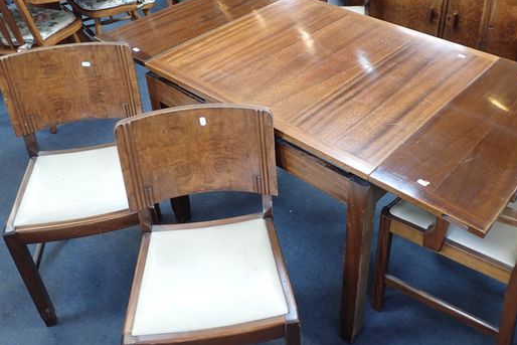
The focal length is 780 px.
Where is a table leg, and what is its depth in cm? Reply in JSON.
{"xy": [356, 253], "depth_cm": 249.4}
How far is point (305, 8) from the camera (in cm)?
318.9
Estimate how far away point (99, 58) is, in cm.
270.5
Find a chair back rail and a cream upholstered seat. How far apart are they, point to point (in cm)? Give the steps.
Chair back rail: pixel (196, 153), depth: about 241.3 cm
Cream upholstered seat: pixel (499, 232), depth: about 248.4 cm
Offset in the image plane: about 98.8 cm
Depth offset = 248.4 - 241.3 = 7.1 cm
Total distance = sqrt(offset in the image plane^2 + depth offset^2) = sqrt(98.8^2 + 7.1^2) = 99.1 cm
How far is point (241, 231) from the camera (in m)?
2.52
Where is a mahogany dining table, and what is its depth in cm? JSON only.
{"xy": [360, 106], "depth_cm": 253.1}
